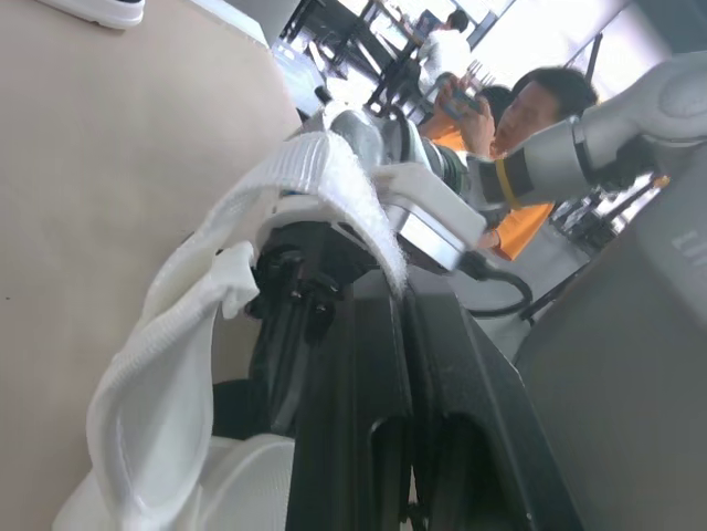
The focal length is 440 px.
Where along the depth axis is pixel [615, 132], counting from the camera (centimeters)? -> about 31.9 cm
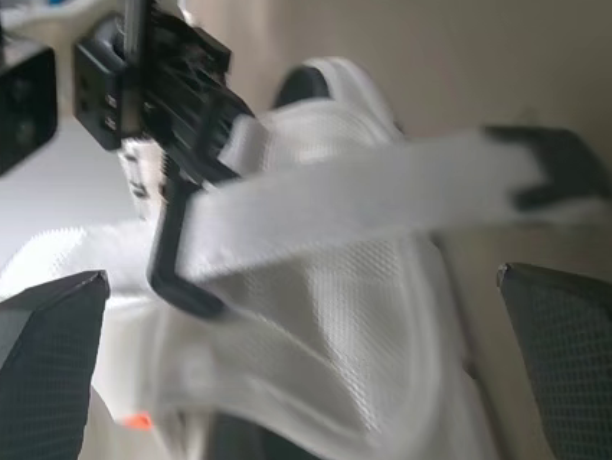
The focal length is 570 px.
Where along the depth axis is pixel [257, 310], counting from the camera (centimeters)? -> about 14.1 cm
